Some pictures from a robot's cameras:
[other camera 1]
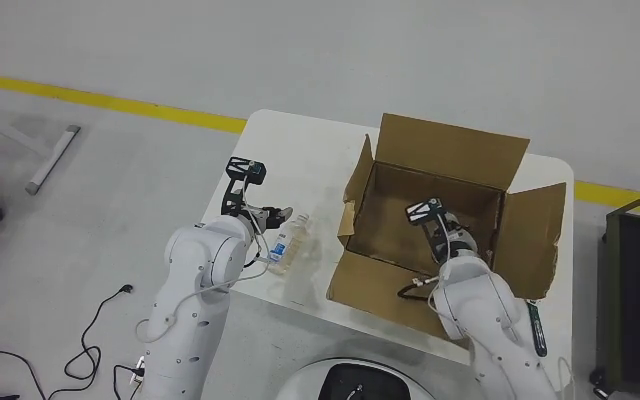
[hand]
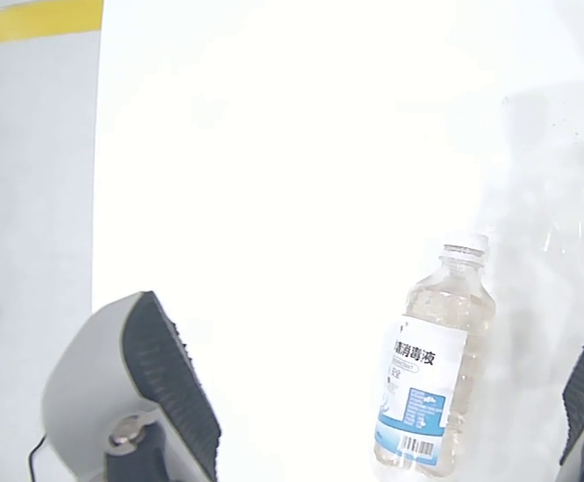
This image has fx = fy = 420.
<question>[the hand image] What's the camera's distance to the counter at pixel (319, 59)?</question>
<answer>37.1 centimeters</answer>
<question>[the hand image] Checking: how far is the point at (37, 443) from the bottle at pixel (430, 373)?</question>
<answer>120.7 centimeters</answer>
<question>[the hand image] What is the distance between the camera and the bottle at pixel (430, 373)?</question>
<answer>24.5 centimeters</answer>
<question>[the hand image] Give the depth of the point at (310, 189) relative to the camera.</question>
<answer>35.9 centimeters</answer>
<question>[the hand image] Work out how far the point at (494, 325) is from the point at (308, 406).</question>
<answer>16.6 centimeters</answer>
